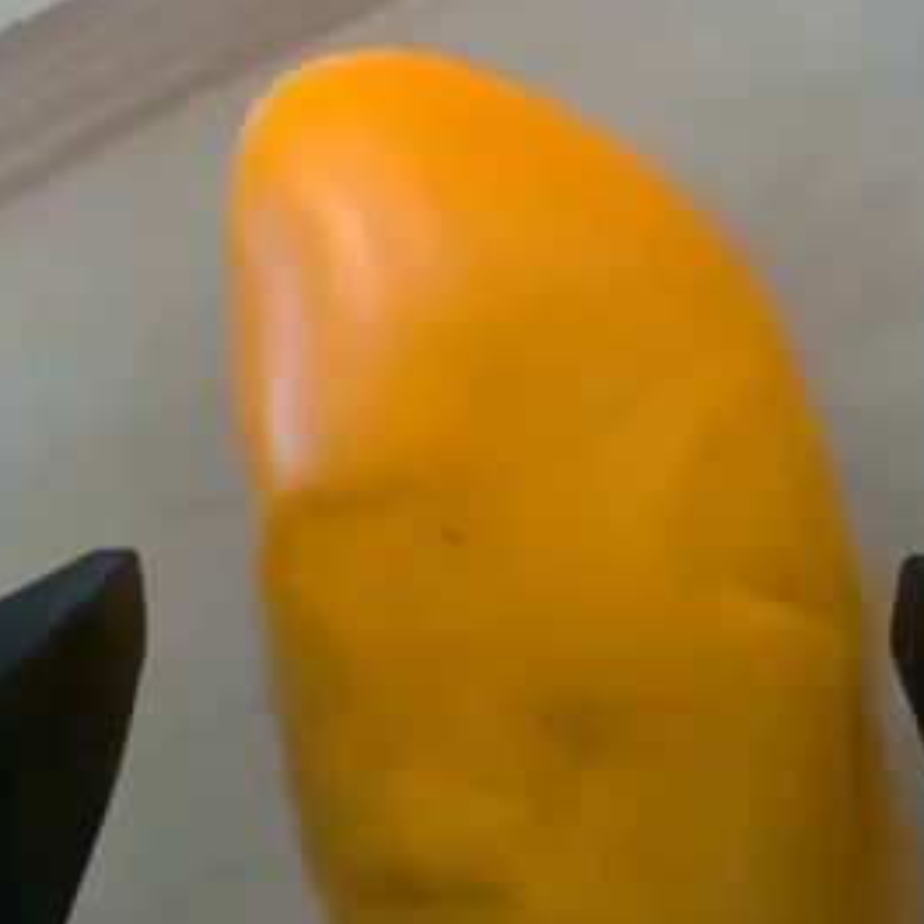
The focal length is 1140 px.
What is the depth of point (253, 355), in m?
0.114
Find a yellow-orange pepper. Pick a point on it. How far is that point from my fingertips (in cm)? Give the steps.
Where the fingertips would meet: at (528, 601), depth: about 11.0 cm
Yellow-orange pepper: at (596, 817), depth: about 10.4 cm
Forward = object depth - fingertip depth = 10.4 - 11.0 = -0.6 cm
Right of the fingertips: about 0.6 cm
Down from the fingertips: about 1.9 cm
Straight-line distance = sqrt(forward^2 + right^2 + down^2) = sqrt((-0.6)^2 + 0.6^2 + 1.9^2) = 2.1 cm
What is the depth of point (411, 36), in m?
0.153
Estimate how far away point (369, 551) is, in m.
0.106
